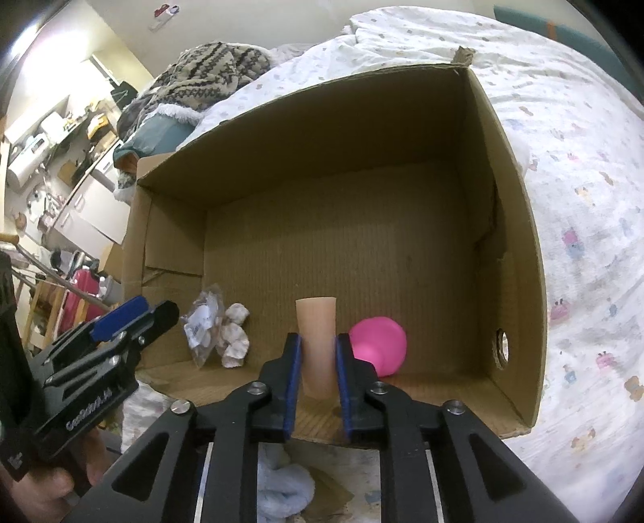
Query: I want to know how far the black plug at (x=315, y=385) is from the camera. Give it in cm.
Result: No black plug in this image
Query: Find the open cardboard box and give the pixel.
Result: (x=305, y=133)
